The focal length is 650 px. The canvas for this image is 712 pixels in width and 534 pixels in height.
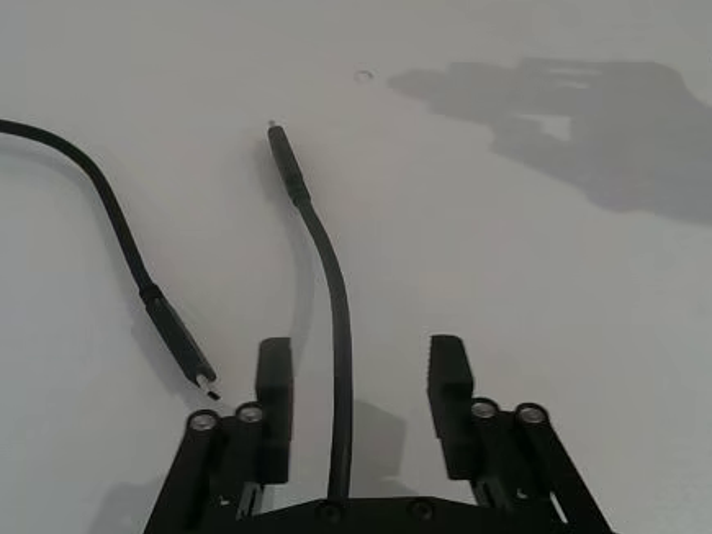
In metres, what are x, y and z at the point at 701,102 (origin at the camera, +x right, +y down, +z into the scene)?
(0.156, -0.074, 0.297)

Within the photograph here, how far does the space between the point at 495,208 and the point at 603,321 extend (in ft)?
0.20

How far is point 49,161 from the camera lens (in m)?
0.26

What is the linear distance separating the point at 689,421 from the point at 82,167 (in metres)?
0.23

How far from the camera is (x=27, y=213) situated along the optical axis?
0.24 metres

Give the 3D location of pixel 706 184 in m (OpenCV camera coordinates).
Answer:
(0.140, -0.033, 0.261)

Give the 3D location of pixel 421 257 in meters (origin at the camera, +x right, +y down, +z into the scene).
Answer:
(0.023, -0.003, 0.232)

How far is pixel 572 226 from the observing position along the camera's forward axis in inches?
9.62

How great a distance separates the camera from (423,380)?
0.653 feet

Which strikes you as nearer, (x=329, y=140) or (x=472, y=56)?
(x=329, y=140)

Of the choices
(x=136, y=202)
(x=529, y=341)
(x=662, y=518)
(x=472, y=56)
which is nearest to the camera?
(x=662, y=518)

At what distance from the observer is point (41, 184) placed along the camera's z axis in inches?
9.87

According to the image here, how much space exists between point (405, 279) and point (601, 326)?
67 mm

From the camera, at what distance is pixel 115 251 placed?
230 millimetres

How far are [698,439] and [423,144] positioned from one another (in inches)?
5.92

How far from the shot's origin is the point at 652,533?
0.17m

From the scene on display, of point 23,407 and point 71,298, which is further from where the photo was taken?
point 71,298

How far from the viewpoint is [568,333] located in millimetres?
212

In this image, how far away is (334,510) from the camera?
109 millimetres

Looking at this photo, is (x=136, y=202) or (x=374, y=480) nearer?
(x=374, y=480)

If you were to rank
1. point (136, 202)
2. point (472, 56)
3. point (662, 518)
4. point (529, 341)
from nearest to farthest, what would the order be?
point (662, 518), point (529, 341), point (136, 202), point (472, 56)

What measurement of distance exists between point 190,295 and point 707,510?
6.66 inches

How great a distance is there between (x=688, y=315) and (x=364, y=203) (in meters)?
0.12
